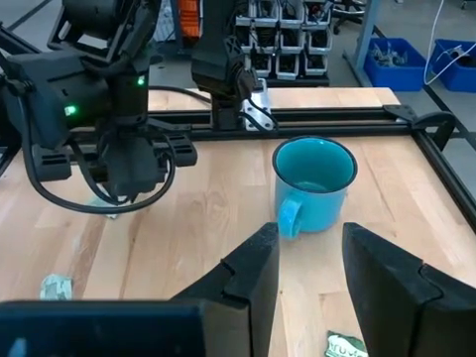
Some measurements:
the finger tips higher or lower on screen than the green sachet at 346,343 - higher
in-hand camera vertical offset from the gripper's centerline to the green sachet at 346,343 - 234 millimetres down
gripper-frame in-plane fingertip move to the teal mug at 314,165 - 43 millimetres right, then 89 millimetres down
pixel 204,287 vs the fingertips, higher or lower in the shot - lower
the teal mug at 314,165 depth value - 471 millimetres
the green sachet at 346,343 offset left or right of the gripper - 65 millimetres right
